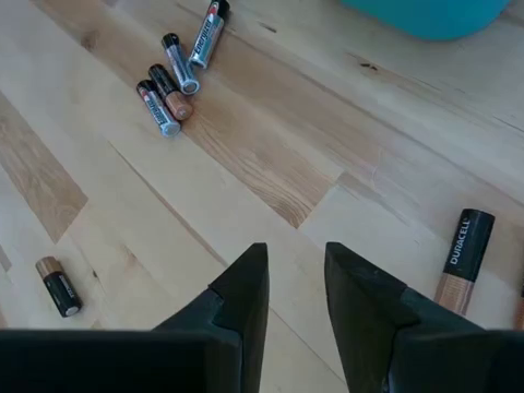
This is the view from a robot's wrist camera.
Input: If I push the silvery-grey battery at (147, 88) from its right side, will it move away from the centre or toward the centre of the photo?
Output: away from the centre
Input: Which side edge of the image, right or left, would the teal bin at (433, 20) reach first if pushed sideways along the shortest route out?
Output: right
